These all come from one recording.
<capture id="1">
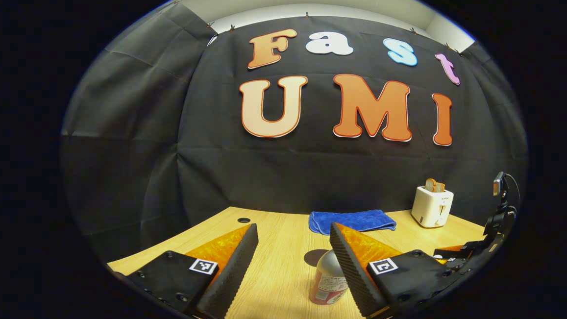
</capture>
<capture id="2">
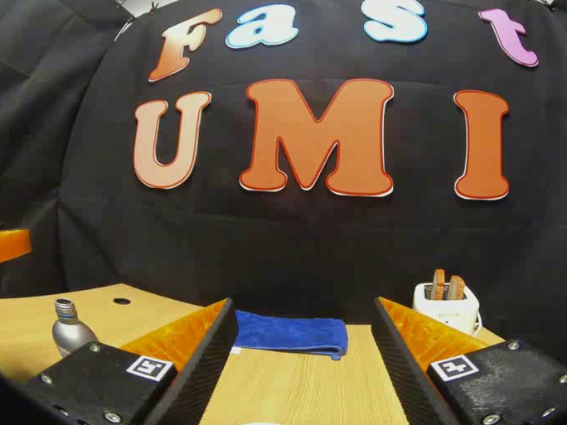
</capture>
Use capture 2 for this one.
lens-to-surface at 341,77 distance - 0.58 m.
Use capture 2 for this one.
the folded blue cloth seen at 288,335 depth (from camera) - 0.57 m.
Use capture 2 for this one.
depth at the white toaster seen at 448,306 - 0.36 m.
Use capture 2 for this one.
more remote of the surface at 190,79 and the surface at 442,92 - The surface at 190,79.
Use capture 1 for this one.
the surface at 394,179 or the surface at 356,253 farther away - The surface at 394,179.
